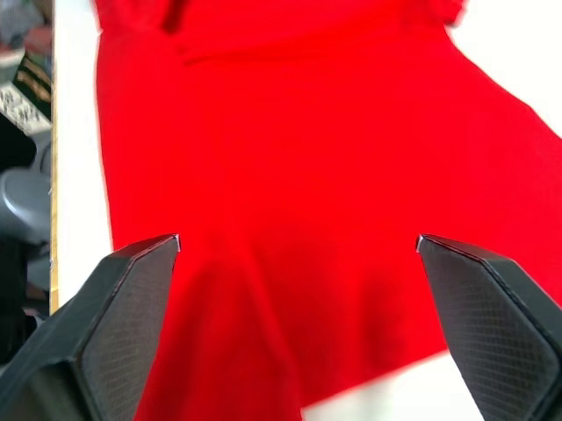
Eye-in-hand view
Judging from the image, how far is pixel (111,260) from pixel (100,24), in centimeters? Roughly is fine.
Around 32 cm
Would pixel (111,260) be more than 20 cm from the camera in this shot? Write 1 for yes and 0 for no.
0
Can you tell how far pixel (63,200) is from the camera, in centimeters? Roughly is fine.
Around 22 cm
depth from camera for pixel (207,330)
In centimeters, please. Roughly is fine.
Around 15 cm
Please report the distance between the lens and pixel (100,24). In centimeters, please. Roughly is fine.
Around 31 cm
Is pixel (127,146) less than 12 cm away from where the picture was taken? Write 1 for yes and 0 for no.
0
